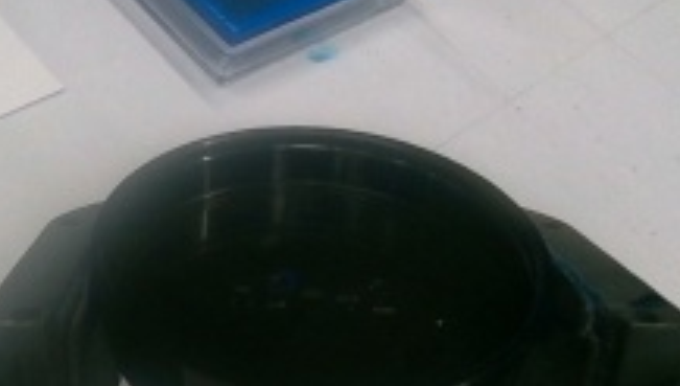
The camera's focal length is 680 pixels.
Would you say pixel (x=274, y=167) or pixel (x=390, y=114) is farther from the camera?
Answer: Pixel (x=390, y=114)
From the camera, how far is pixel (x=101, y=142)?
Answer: Around 16.7 centimeters
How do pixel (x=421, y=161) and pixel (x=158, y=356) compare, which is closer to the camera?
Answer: Pixel (x=158, y=356)
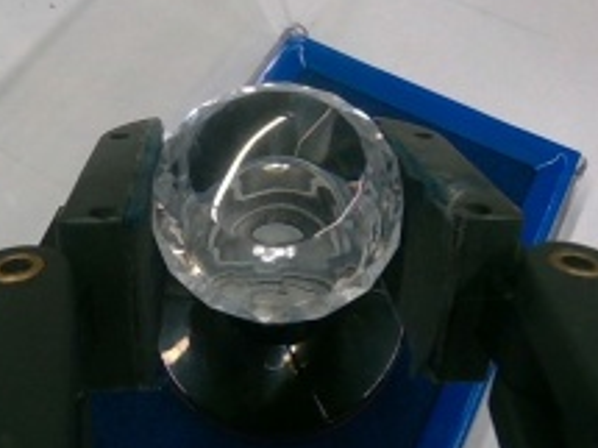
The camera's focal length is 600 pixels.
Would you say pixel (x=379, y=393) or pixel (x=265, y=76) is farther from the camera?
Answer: Pixel (x=265, y=76)
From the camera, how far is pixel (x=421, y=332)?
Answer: Around 9.5 centimeters
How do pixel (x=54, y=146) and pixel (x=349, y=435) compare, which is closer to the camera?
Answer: Pixel (x=349, y=435)
